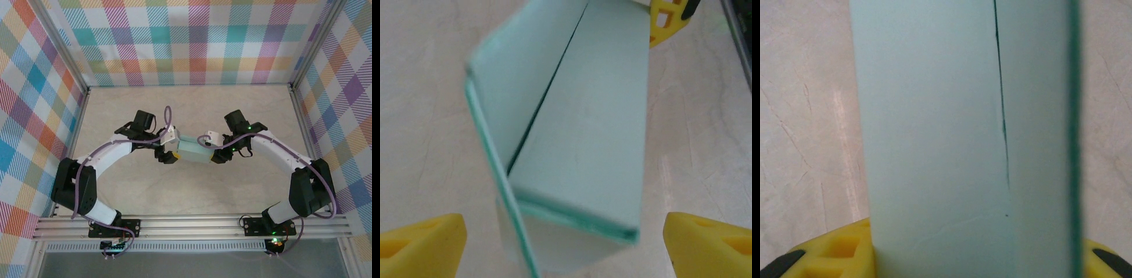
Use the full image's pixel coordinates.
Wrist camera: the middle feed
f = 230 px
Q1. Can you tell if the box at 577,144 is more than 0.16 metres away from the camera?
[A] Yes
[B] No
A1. [B]

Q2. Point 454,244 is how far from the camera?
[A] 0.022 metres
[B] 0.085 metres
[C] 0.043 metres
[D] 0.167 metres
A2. [B]

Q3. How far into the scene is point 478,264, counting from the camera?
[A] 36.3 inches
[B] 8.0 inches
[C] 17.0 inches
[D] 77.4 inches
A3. [B]

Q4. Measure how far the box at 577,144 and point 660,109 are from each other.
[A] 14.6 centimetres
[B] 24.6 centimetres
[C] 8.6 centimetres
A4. [B]

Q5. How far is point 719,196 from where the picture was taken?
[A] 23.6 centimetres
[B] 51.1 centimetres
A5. [A]

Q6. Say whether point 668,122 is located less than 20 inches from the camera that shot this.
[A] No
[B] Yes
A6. [B]

